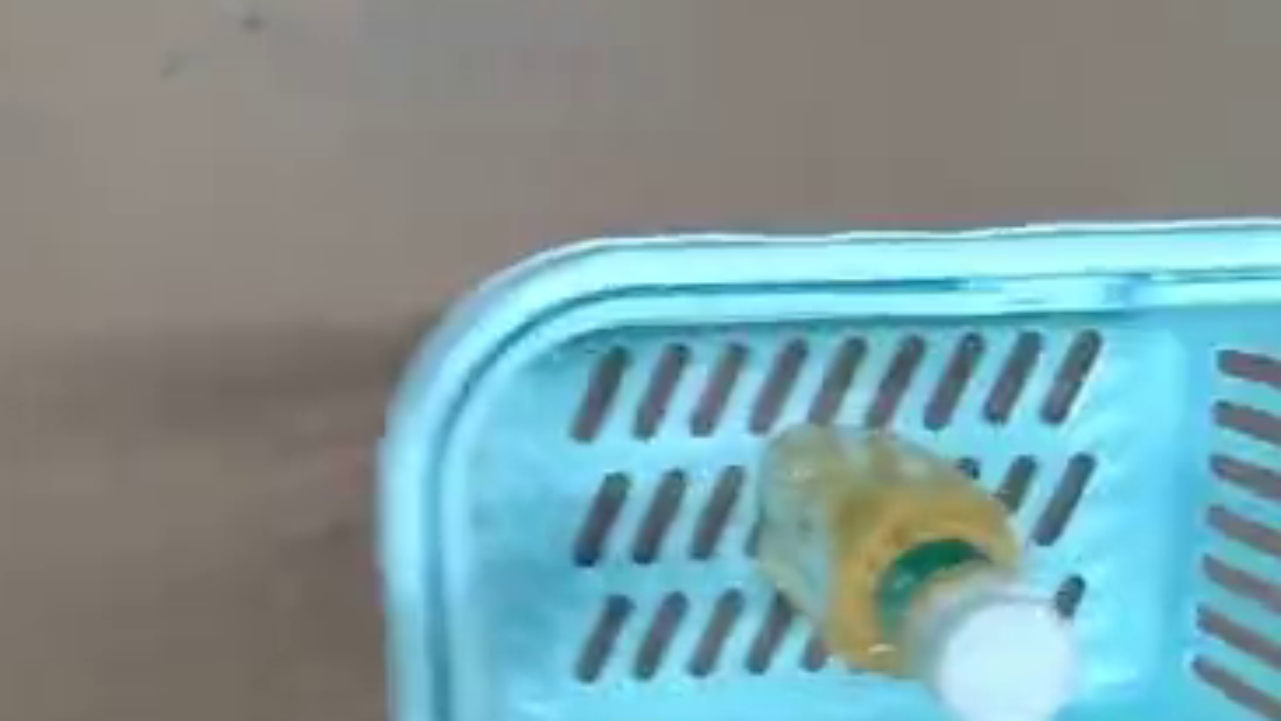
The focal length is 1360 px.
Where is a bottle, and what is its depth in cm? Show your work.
Location: (897, 554)
Endpoints: (871, 670), (965, 478)
Span in the image = √((965 - 871)² + (670 - 478)²) = 214 px
Actual span ≈ 6.8 cm
Distance = focal length · actual span / span in the image = 1360 · 6.8 / 214 = 43.2 cm
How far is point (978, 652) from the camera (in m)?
0.352
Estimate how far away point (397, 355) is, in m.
0.492
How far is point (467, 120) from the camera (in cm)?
47.7
